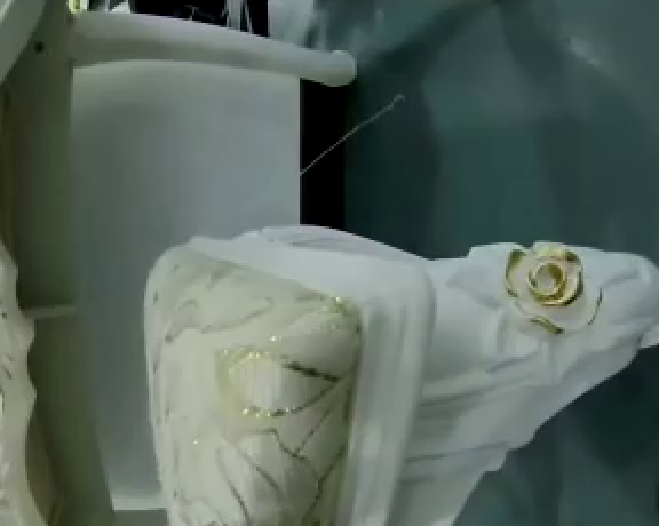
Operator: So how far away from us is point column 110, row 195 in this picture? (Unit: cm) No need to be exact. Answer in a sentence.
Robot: The camera is 57 centimetres from point column 110, row 195.
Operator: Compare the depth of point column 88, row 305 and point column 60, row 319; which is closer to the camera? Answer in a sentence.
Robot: The closer one is point column 60, row 319.
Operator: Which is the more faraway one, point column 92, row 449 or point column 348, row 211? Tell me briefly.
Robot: Farther: point column 348, row 211
